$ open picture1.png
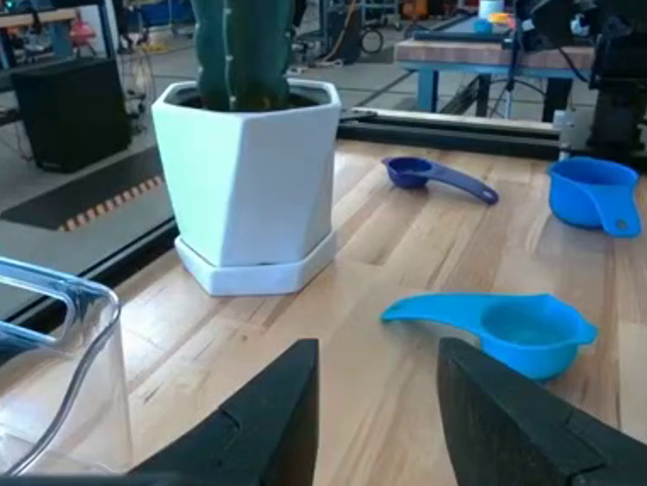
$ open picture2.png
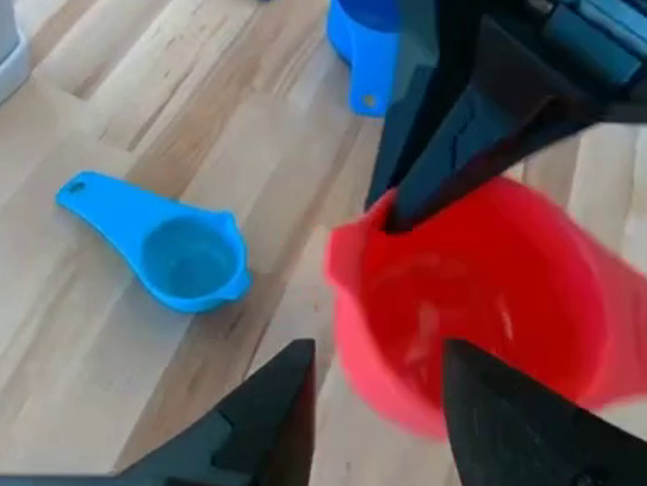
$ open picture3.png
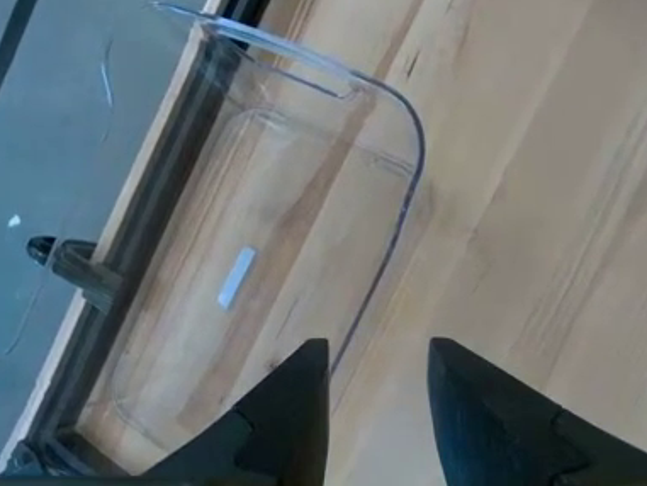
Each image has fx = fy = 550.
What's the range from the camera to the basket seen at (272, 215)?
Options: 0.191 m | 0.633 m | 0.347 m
0.347 m
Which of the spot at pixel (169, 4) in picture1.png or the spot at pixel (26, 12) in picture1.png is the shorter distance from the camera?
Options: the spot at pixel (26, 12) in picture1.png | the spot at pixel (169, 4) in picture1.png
the spot at pixel (26, 12) in picture1.png
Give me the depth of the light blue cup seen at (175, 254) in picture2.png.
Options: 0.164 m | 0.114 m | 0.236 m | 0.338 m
0.338 m
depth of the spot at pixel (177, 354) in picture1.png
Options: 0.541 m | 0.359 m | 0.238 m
0.359 m
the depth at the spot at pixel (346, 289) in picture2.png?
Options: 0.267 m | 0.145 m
0.145 m
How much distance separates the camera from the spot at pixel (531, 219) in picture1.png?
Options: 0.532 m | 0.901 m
0.532 m
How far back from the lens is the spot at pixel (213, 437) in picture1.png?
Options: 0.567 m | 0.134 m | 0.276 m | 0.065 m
0.065 m
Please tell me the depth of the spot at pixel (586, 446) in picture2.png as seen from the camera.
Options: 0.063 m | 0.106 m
0.063 m
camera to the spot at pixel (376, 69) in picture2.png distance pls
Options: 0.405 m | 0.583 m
0.405 m
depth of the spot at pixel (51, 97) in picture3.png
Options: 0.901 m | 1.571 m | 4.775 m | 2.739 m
1.571 m
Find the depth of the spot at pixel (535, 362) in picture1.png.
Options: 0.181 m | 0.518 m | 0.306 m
0.306 m
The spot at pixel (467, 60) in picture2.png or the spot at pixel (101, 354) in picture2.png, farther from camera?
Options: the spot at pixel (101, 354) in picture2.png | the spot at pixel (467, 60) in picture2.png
the spot at pixel (101, 354) in picture2.png
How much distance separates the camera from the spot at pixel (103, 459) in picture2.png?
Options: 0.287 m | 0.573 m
0.287 m
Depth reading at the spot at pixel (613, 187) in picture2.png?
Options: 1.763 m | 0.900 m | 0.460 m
0.460 m
